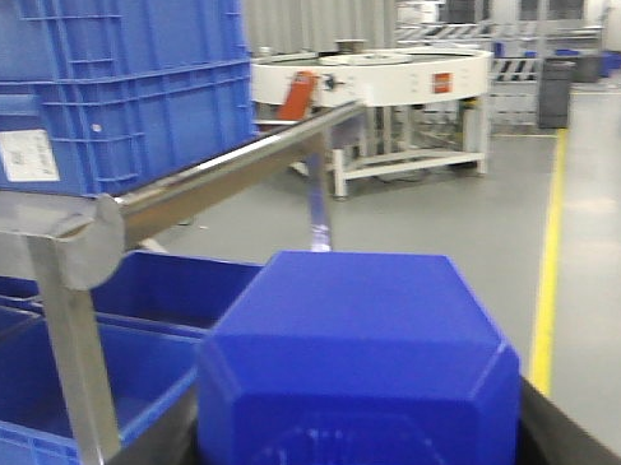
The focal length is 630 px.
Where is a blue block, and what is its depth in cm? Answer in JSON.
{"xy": [348, 358], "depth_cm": 8.6}
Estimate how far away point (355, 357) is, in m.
0.086
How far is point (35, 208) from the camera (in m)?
0.831
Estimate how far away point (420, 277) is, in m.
0.115
